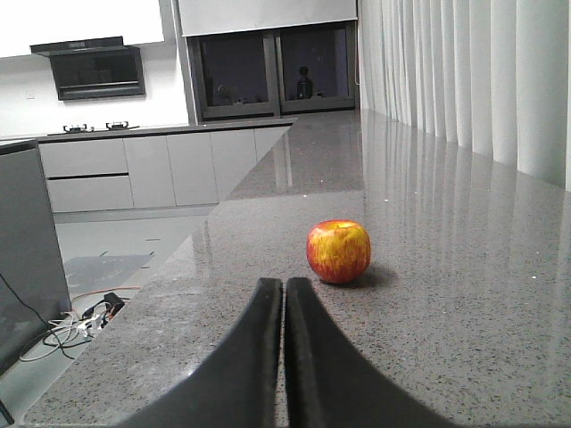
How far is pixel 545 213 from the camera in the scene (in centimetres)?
68.2

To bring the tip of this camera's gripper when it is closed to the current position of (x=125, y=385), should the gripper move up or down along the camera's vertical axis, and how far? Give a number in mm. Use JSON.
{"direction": "down", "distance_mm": 114}

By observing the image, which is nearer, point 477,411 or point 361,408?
point 361,408

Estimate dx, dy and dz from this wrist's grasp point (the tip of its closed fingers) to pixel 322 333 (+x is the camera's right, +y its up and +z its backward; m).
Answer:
(0.007, 0.004, 0.033)

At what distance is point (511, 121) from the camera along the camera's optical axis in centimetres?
105.6

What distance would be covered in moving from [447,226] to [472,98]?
28.89 inches

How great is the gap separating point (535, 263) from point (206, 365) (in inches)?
20.74

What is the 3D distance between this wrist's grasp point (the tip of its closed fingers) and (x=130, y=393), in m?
0.27

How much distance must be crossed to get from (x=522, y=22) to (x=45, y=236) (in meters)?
2.21

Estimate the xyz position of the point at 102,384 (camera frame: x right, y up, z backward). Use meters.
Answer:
(-0.143, -0.145, -0.348)

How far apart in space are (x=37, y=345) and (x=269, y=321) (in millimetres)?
2427

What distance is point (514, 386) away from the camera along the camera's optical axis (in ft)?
1.01

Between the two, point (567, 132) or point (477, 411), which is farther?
point (567, 132)

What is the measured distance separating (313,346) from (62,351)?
90.98 inches

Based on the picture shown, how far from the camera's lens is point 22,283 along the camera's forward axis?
2072 millimetres

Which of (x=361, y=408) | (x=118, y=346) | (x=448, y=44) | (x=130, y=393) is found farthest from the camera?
(x=448, y=44)

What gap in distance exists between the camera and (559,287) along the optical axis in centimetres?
44.4

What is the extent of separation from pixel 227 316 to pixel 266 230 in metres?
0.29

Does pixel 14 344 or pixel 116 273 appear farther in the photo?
pixel 116 273

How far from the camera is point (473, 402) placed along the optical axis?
0.29 meters

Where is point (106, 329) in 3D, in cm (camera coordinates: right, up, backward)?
(-17.6, -12.8, -43.9)

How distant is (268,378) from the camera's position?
0.237 feet

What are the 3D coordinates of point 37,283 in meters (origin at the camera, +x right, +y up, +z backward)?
(-1.208, -0.406, -2.168)

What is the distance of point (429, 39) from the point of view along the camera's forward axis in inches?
67.66

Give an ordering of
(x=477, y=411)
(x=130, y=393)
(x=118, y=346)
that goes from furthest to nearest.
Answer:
(x=118, y=346) → (x=130, y=393) → (x=477, y=411)

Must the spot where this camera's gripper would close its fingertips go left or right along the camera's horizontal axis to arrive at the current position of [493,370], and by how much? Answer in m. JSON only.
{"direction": "right", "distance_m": 0.153}

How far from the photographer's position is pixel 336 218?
29.77 inches
